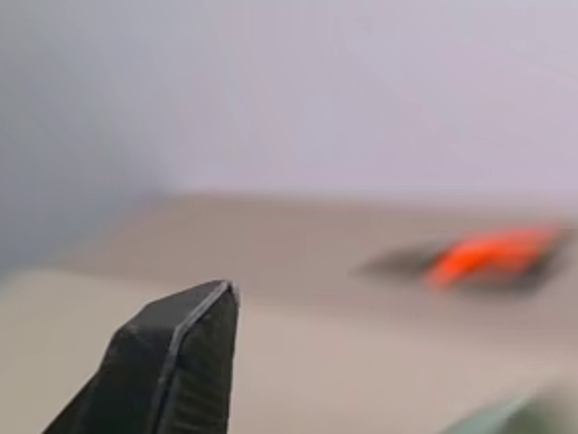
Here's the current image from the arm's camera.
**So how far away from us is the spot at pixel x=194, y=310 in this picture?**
Roughly 8.1 cm.

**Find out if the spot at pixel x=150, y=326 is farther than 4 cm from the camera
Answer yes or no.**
Yes.

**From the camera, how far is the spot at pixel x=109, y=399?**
Roughly 6.9 cm.

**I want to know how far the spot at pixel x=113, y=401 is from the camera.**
Roughly 6.9 cm.

